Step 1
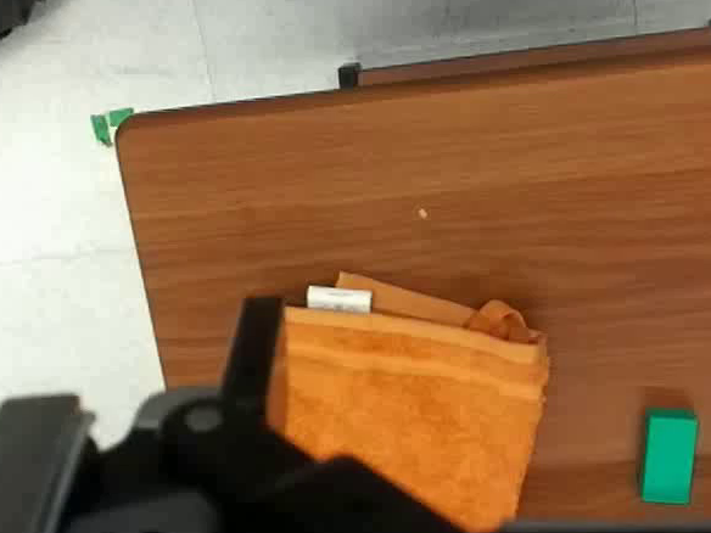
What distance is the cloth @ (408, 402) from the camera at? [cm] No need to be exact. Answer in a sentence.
From where the picture was taken, the cloth @ (408, 402) is about 58 cm away.

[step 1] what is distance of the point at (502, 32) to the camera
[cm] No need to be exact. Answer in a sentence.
The point at (502, 32) sits 122 cm from the camera.

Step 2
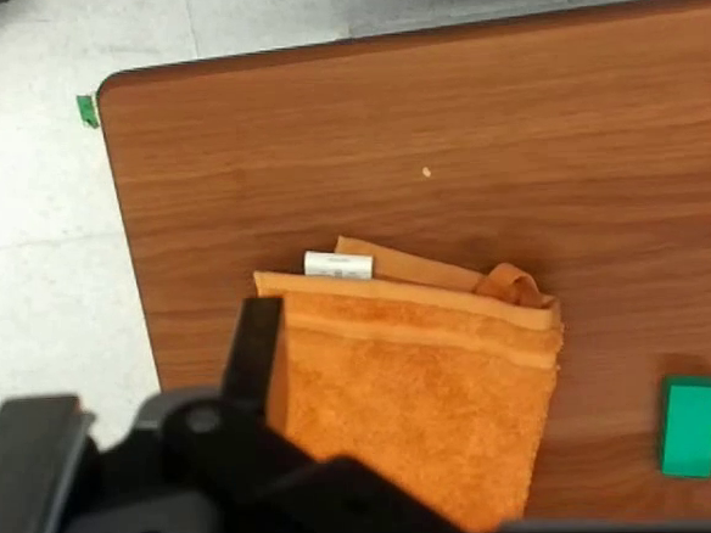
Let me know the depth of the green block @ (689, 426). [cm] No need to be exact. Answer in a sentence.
Measured from the camera, the green block @ (689, 426) is 53 cm away.

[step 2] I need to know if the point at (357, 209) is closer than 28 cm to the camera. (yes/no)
no

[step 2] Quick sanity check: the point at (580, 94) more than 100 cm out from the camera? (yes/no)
no

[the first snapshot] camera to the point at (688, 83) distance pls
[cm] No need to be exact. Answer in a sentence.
The point at (688, 83) sits 50 cm from the camera.

